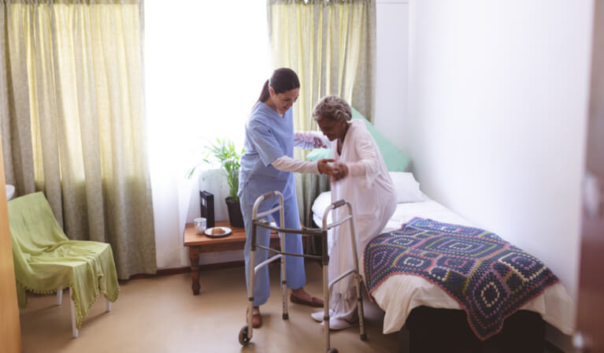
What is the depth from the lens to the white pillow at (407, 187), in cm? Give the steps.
Edges: (389, 172), (424, 200)
True size parallel to the image plane ≈ 35.9 cm
Size in pixels = √((424 − 389)² + (200 − 172)²) = 45 px
Focal length ≈ 430 px
Distance = focal length × true size / size in pixels = 430 × 35.9 / 45 = 343.0 cm
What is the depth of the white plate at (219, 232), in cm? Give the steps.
Edges: (203, 232), (231, 232)
True size parallel to the image plane ≈ 21.9 cm
Size in pixels = 231 − 203 = 28 px
Distance = focal length × true size / size in pixels = 430 × 21.9 / 28 = 336.3 cm
